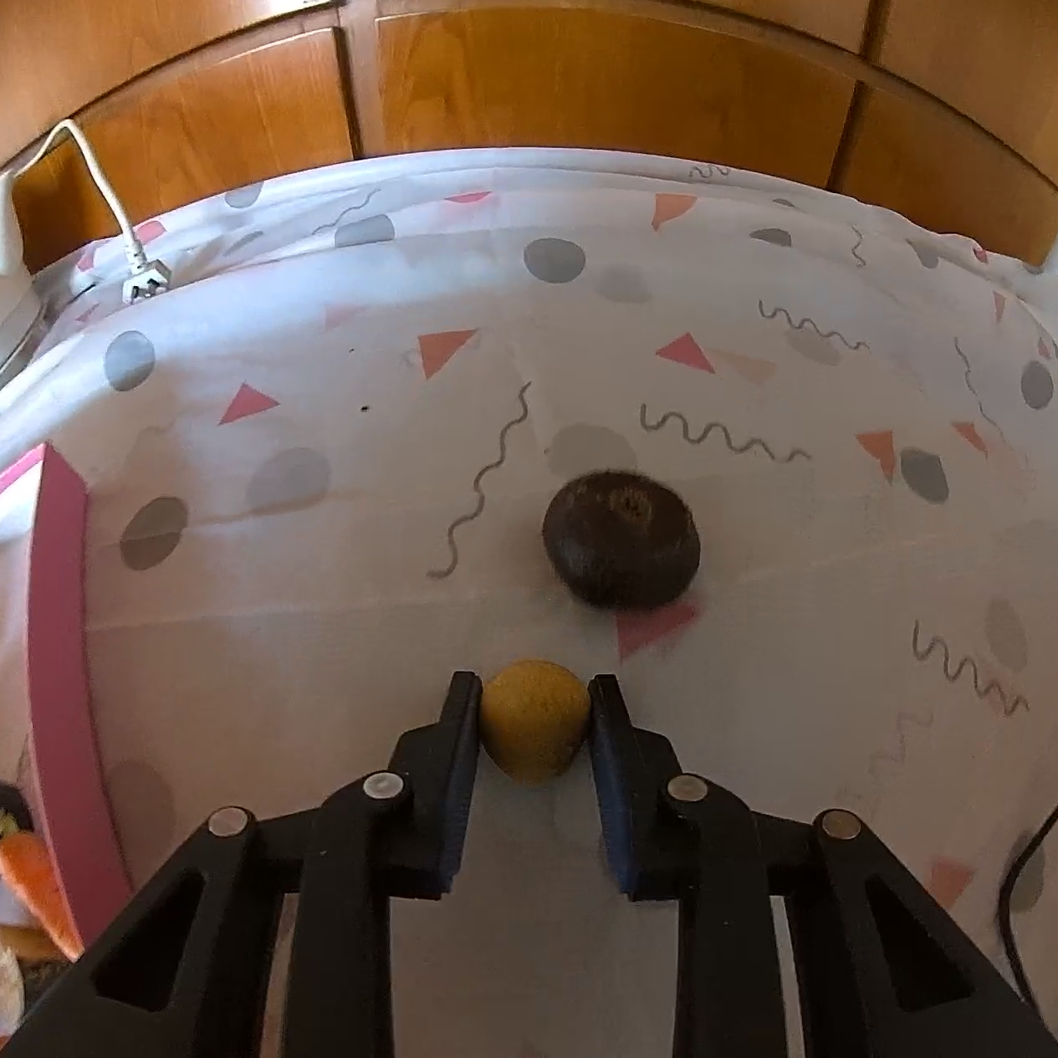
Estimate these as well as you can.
(1) If you scatter-plot the objects' pixel coordinates on matplotlib's default y-up axes without inverting them, which of the dark fruit at (621, 547) or the yellow fruit at (535, 728) is plotted higher?
Solution: the yellow fruit
(2) To hide the part of the cloth at (786, 640), which half of the photo should you cover, the right or left?
Solution: right
(3) If the picture were mirrored top-to-bottom, would the yellow fruit at (535, 728) then sit nearer the bottom edge than the dark fruit at (621, 547)?
Solution: no
